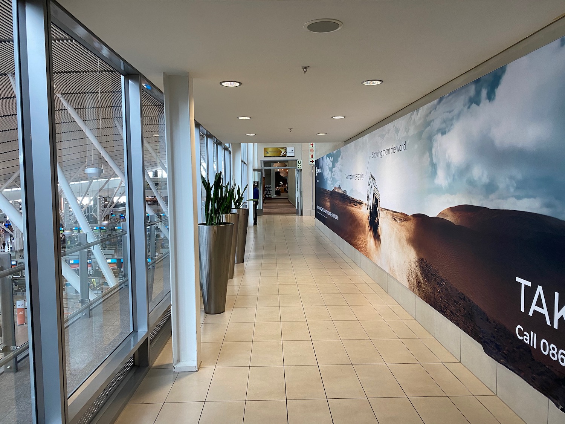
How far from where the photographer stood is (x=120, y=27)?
223 centimetres

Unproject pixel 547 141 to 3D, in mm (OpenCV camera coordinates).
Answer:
(1512, -401, 2199)

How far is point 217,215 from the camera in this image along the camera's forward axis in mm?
4578

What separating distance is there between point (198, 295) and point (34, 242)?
1679 millimetres

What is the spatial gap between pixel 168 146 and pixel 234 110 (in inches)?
73.0

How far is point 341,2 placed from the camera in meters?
1.93

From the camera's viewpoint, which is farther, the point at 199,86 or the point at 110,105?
the point at 199,86

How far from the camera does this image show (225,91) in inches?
150

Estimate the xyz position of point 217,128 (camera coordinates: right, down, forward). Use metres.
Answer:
(-1.12, -1.44, 6.67)

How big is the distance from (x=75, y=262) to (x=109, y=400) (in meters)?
1.05

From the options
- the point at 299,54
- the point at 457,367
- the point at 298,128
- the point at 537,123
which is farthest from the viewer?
the point at 298,128

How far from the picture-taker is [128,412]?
2.64 m

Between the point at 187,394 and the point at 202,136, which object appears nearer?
the point at 187,394

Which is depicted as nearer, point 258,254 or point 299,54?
point 299,54

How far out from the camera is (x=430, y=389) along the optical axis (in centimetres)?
288

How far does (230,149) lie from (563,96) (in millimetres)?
9519

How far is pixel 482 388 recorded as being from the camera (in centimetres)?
289

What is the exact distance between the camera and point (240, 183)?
12344 mm

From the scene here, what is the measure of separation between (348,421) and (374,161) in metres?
4.09

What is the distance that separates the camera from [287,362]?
335cm

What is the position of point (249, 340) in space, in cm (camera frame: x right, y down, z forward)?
(-32, 127, 384)

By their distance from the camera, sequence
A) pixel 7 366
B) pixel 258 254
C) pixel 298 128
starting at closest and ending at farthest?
pixel 7 366, pixel 298 128, pixel 258 254

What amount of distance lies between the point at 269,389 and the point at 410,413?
3.30ft
